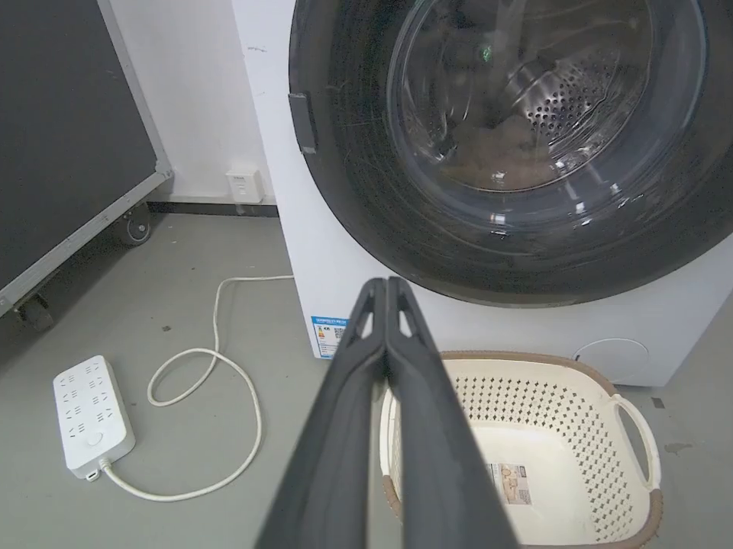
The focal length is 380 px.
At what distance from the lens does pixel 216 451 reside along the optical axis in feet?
2.047

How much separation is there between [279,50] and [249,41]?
3.2 centimetres

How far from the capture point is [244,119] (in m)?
1.041

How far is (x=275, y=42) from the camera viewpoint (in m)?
0.379

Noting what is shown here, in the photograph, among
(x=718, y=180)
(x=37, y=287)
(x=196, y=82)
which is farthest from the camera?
(x=196, y=82)

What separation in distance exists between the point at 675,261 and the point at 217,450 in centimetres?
70.0

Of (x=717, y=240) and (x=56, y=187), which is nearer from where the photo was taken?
(x=717, y=240)

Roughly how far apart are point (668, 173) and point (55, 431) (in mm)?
1005

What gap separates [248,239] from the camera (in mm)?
1130

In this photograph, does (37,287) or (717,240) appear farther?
(37,287)

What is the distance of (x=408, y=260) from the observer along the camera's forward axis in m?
0.479

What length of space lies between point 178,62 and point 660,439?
133.1 centimetres

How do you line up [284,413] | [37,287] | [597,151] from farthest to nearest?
[37,287]
[284,413]
[597,151]

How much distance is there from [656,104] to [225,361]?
0.790 m

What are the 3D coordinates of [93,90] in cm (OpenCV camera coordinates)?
(-65.1, -44.0, 89.5)

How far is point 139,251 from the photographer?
3.760 ft

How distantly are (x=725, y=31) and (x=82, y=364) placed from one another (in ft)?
3.501

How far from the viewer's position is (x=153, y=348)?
0.819m

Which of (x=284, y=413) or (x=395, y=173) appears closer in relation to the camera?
(x=395, y=173)

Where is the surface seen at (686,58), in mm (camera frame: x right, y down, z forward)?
(303, -207, 317)

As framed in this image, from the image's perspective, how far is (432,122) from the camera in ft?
1.419

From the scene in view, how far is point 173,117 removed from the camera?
3.548 feet

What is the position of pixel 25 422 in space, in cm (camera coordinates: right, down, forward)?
(-62.9, 27.3, 70.6)
